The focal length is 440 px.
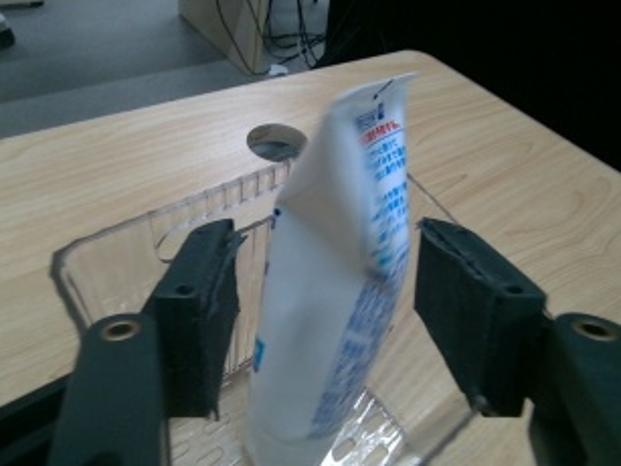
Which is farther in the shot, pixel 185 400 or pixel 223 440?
pixel 223 440

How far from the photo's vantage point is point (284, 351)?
0.413 ft

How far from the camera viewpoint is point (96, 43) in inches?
60.76

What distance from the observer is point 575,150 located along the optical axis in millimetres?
406

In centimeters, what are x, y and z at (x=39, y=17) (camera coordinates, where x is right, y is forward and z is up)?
(-104.7, 161.0, 83.3)

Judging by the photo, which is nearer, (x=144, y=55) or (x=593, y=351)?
(x=593, y=351)

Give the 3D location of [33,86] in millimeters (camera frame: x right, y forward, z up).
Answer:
(-867, 1306, 459)

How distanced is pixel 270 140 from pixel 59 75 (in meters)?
1.366

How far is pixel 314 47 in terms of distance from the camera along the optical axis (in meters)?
1.680

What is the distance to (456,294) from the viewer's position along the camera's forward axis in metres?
0.085

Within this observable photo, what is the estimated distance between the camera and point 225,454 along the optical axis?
0.181 m

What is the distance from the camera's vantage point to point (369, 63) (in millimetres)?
456

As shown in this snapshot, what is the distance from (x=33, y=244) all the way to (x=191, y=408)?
0.704ft

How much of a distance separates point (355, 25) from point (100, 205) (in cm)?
93.1

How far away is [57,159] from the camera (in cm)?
28.6

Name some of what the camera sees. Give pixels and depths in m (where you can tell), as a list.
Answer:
- white tube (338,280): 0.096 m
- clear plastic bin (116,254)

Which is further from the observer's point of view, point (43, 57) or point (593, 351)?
point (43, 57)

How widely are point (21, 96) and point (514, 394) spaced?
1563 mm
